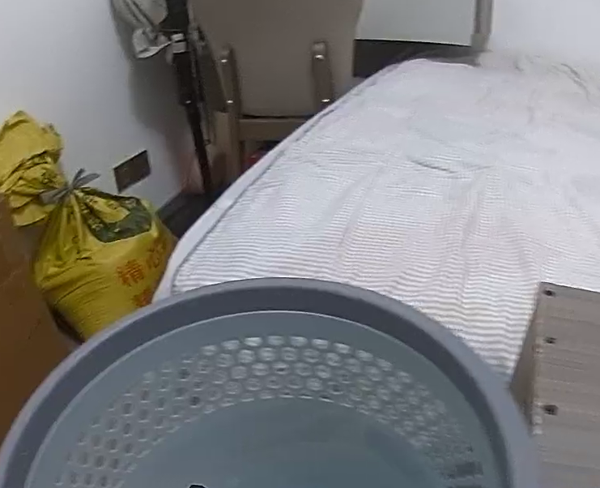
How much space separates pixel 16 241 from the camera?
88.2 centimetres

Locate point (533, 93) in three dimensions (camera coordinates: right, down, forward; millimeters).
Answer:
(550, -401, 1108)

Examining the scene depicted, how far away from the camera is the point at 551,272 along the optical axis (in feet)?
1.583

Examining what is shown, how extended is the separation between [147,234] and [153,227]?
0.097 feet

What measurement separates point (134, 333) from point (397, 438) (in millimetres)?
177

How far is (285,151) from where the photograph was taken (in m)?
0.831

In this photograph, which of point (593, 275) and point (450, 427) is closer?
point (450, 427)

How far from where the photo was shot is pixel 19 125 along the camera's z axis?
108.4 centimetres

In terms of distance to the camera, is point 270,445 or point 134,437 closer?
point 134,437

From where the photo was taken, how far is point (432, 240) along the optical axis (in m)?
0.550

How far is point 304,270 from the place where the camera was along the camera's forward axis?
526 millimetres

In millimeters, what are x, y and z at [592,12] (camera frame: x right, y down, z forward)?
(926, -869, 1380)

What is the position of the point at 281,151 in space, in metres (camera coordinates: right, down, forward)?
(-0.036, -0.161, 0.854)

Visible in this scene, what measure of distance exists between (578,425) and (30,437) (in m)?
0.297

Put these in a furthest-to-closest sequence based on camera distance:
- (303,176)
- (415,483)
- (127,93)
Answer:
(127,93)
(303,176)
(415,483)

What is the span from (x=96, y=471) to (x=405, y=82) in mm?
1106

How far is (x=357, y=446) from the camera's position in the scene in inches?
12.72

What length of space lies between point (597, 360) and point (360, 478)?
0.195m

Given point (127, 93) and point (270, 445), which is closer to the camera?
point (270, 445)

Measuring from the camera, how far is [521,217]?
582 millimetres

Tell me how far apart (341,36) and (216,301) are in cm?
103.2

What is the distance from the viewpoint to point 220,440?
33.4cm

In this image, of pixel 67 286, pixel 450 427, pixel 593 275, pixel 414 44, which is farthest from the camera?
pixel 414 44
